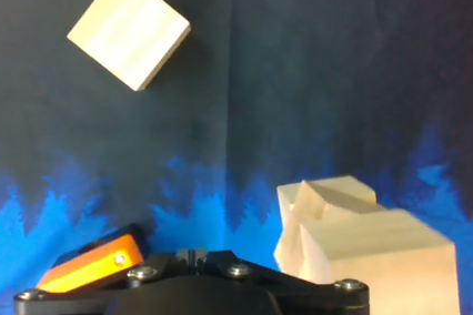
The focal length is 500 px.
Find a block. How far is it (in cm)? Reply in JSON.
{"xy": [129, 31], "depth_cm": 34.0}
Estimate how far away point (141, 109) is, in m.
0.40
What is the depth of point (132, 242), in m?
0.38
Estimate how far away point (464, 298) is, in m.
0.43
